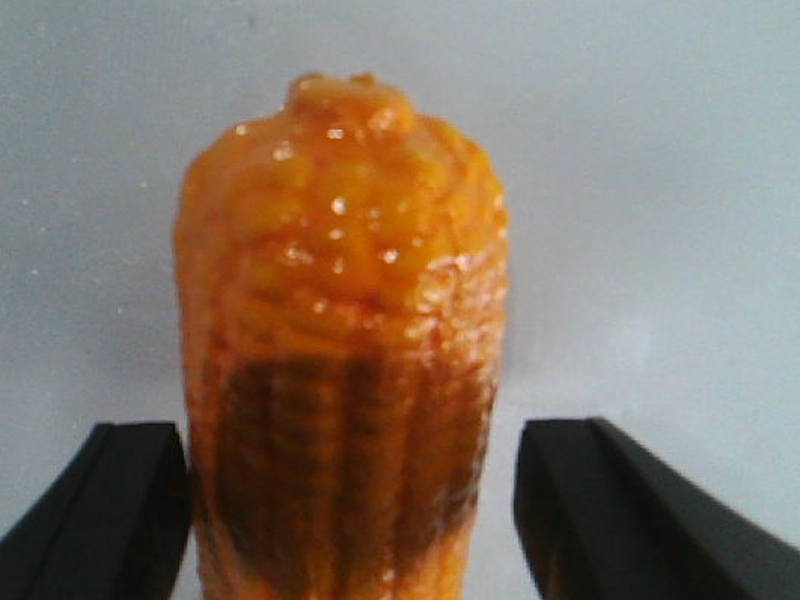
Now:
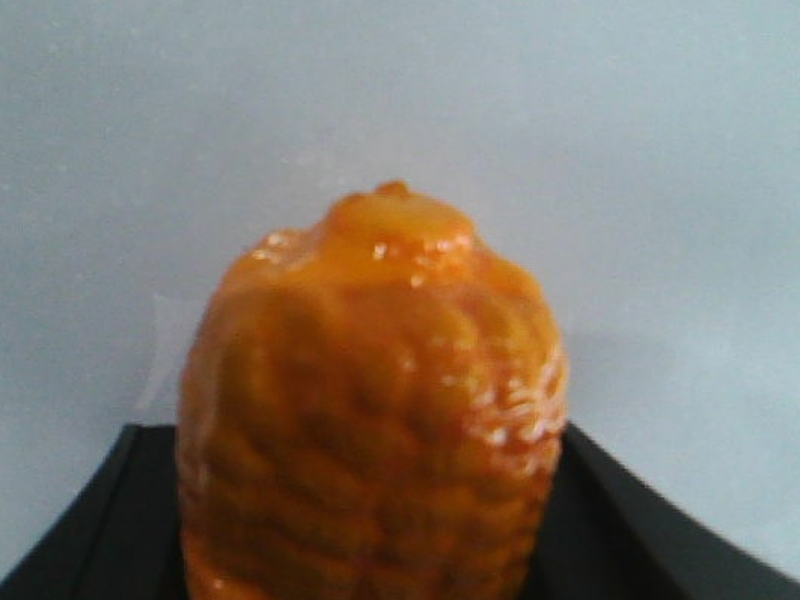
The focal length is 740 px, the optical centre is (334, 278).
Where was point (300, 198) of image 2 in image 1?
hidden
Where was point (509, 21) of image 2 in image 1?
[468, 42]
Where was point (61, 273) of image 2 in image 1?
[95, 250]
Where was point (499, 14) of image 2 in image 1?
[459, 36]
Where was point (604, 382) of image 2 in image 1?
[554, 346]
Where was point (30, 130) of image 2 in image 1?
[76, 128]
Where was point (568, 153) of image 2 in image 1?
[518, 149]
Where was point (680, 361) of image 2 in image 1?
[617, 327]
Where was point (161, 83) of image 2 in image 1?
[185, 90]
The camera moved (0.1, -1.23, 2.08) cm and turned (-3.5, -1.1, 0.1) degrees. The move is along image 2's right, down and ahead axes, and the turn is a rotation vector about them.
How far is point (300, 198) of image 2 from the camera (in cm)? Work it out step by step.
In image 1: hidden, so can't triangulate
Depth ≈ 10.7 cm
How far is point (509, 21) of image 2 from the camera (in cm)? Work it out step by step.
In image 1: (468, 42)
Lens distortion: small
Without the rotation = (468, 42) rotated by (3.5, 1.1, -0.1) degrees = (485, -10)
Parallax in y = -10 - 21 = -31 px
Pixels from centre = -10 - 278 = -288 px
Depth = (focal length * move down - pixels from centre * move ahead) / parallax = (740 * (-1.23) - (-288) * 2.08) / (-31) = (-910.2 - (-599.04)) / (-31) = -311.16 / (-31) = 10.0 cm
